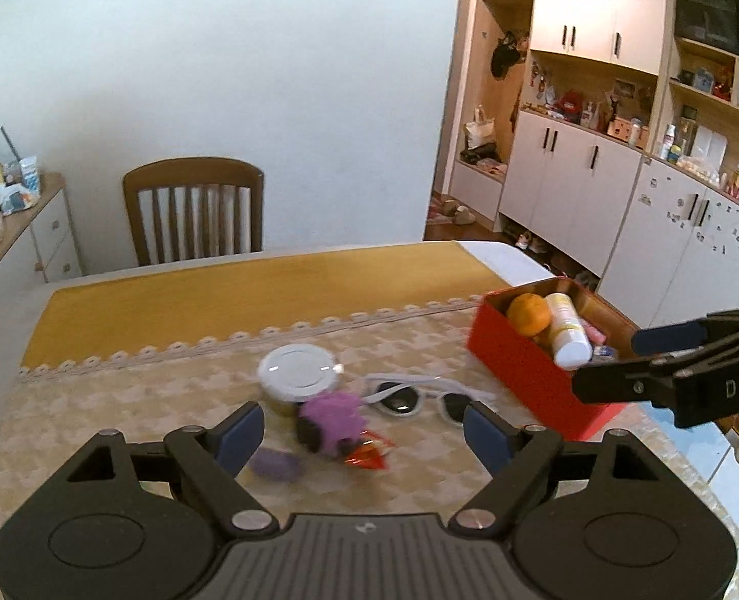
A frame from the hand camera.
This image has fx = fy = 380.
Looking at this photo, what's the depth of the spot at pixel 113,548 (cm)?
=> 4 cm
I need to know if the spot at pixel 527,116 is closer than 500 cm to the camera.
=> yes
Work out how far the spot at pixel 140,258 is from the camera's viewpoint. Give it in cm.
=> 105 cm
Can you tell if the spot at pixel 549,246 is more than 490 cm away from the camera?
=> no
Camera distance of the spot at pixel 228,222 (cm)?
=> 107 cm
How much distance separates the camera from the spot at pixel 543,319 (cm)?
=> 41 cm
